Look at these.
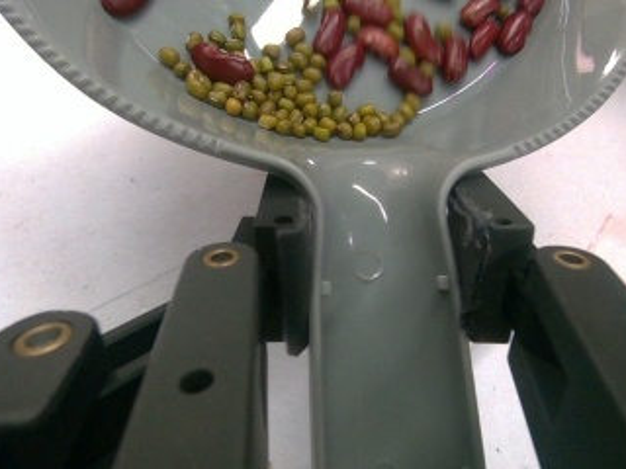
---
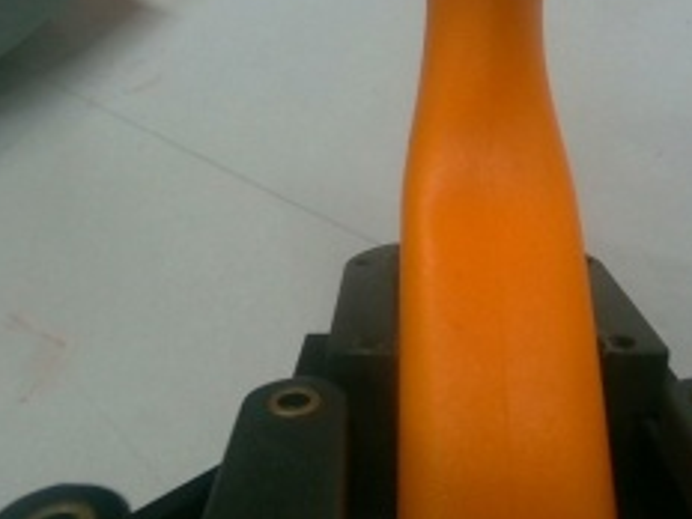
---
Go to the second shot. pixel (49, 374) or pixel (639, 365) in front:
Pixel (639, 365)
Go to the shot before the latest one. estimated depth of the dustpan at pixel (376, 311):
9.2 centimetres
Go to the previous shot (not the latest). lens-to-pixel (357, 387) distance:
8.5 centimetres
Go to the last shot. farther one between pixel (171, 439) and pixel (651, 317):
Pixel (171, 439)
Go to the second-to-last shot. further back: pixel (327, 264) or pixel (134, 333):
Pixel (327, 264)
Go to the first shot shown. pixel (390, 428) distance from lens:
8.2 centimetres
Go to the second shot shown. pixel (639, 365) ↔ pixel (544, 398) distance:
1.5 centimetres
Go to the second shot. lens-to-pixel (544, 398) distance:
7.0 centimetres
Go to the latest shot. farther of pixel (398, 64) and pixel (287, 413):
Pixel (398, 64)
